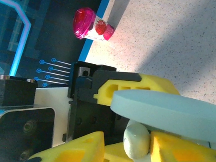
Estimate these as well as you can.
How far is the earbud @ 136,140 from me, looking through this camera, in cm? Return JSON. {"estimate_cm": 9.1}
